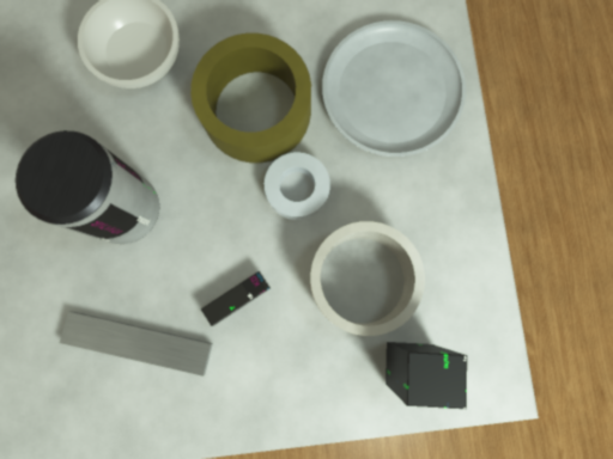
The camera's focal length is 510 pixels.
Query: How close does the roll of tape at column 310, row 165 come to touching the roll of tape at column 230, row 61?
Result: ~0.005m
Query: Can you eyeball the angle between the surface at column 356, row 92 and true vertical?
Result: ~90 deg
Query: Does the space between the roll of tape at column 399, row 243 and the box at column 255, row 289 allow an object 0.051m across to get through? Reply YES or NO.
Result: NO
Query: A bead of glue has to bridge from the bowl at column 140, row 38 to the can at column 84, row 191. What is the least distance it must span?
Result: ~0.072m
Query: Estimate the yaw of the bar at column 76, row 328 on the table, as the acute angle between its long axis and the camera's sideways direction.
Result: ~13 deg
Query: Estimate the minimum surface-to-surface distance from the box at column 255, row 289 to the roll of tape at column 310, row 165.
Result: ~0.054m
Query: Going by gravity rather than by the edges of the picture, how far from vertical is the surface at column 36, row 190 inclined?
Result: ~90 deg
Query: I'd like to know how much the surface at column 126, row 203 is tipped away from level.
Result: ~90 deg
